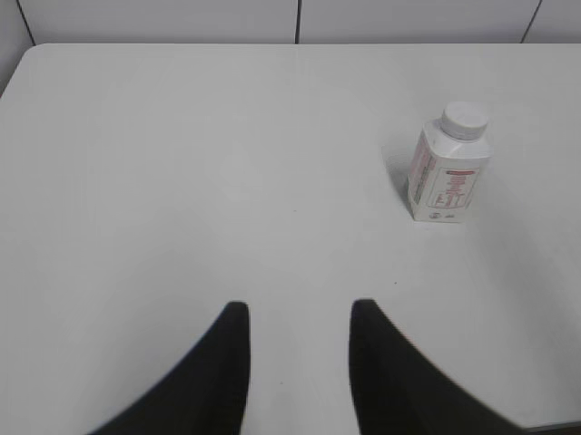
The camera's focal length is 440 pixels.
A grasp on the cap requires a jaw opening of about 3.4 cm.
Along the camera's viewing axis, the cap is 36.0 cm out.
